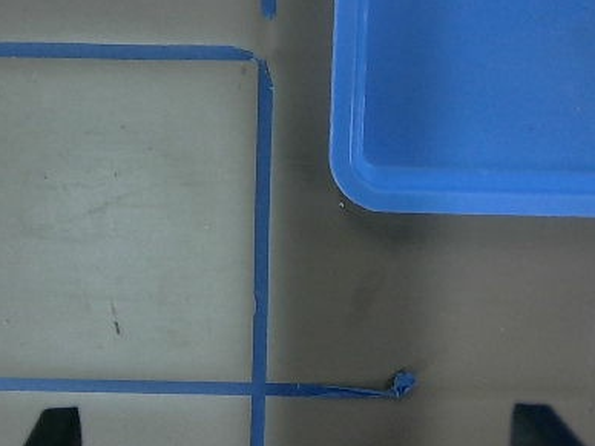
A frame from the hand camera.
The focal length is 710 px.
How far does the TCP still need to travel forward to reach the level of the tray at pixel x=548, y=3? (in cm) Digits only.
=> 32.5
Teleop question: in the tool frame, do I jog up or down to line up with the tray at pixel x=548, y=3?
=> up
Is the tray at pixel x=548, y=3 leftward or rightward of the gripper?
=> right
